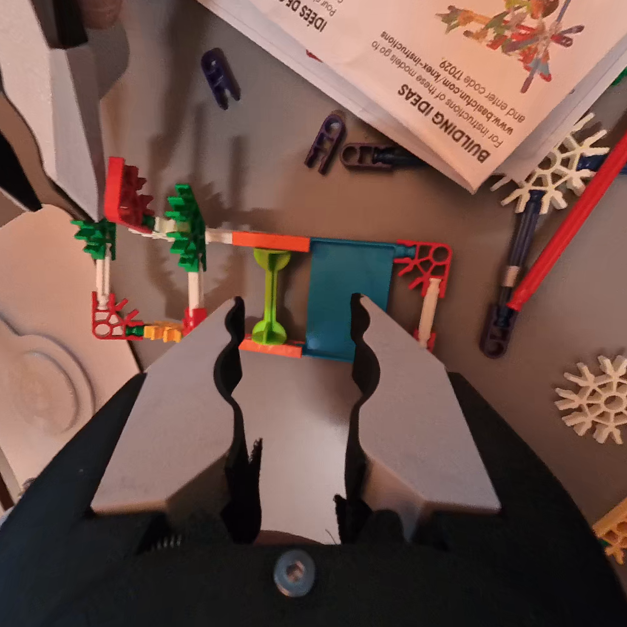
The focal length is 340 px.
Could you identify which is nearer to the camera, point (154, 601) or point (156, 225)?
point (154, 601)

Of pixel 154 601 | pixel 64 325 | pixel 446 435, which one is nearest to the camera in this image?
pixel 154 601

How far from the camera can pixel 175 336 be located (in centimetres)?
16.9

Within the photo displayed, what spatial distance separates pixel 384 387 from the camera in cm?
8.7

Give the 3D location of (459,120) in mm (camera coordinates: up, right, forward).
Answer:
(64, 49, 122)

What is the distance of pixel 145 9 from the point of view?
177mm

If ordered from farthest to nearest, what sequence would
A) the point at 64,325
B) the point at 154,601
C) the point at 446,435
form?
the point at 64,325
the point at 446,435
the point at 154,601

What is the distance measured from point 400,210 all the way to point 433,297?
0.043 metres

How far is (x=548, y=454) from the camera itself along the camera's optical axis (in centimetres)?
16.2

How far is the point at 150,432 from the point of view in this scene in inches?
2.83

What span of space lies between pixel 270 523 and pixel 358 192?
203 mm

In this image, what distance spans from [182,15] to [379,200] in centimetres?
13.2

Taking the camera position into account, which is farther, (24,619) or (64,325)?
(64,325)

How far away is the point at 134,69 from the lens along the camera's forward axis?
0.604ft

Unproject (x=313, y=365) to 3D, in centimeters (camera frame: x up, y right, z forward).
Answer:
(-2.9, 0.0, 18.6)

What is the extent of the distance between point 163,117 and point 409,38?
12.7cm

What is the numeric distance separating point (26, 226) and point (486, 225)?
0.268 m

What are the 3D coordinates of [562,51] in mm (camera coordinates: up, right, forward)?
(77, 73, 110)

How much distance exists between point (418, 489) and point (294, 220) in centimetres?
14.1

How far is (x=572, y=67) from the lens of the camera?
0.110 meters

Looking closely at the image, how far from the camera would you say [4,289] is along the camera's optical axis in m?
0.233

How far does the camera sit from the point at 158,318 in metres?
0.206

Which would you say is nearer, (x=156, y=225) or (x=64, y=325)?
(x=156, y=225)
